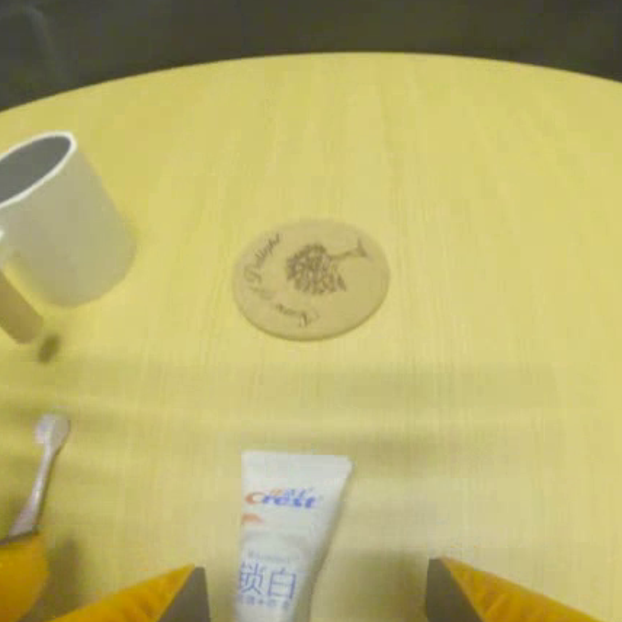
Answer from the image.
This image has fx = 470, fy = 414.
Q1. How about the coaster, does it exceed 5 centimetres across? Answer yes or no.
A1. yes

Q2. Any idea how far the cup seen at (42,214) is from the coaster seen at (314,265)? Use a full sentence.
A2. The coaster seen at (314,265) lies at a distance from the cup seen at (42,214) of about 16.4 centimetres.

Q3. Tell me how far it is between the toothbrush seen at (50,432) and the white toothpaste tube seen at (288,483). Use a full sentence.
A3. The straight-line distance between the toothbrush seen at (50,432) and the white toothpaste tube seen at (288,483) is 14.3 centimetres.

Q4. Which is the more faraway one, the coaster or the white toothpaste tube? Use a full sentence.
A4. In terms of distance to the camera, between the coaster and the white toothpaste tube the larger belongs to the coaster.

